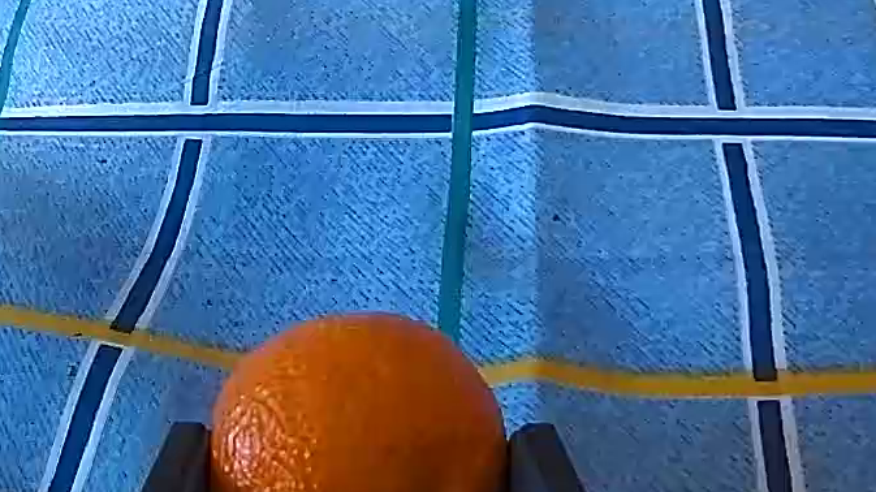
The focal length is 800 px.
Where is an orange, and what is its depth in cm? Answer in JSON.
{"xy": [358, 436], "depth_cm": 10.4}
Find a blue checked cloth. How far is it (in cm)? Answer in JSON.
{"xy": [771, 249], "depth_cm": 18.7}
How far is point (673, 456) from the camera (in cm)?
15.9
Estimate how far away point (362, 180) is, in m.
0.22
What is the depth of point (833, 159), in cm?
19.6
